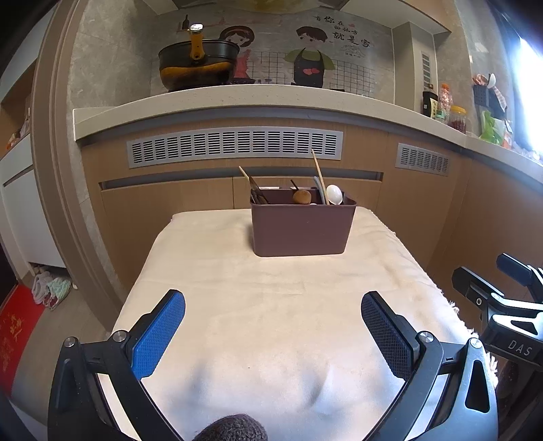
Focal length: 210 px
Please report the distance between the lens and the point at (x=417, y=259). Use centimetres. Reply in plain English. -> The point at (x=417, y=259) appears at a camera distance of 74.5 centimetres.
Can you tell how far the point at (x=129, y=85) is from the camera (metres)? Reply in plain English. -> The distance between the lens and the point at (x=129, y=85) is 0.583 metres.
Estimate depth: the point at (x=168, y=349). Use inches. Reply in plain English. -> The distance from the camera to the point at (x=168, y=349) is 8.0 inches.
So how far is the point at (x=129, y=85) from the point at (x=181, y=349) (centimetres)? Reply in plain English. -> Going straight from the point at (x=129, y=85) to the point at (x=181, y=349) covers 99.6 centimetres.
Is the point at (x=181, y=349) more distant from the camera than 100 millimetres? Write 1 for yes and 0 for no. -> 1
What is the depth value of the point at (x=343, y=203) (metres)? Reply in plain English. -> Measured from the camera, the point at (x=343, y=203) is 0.394 metres away.
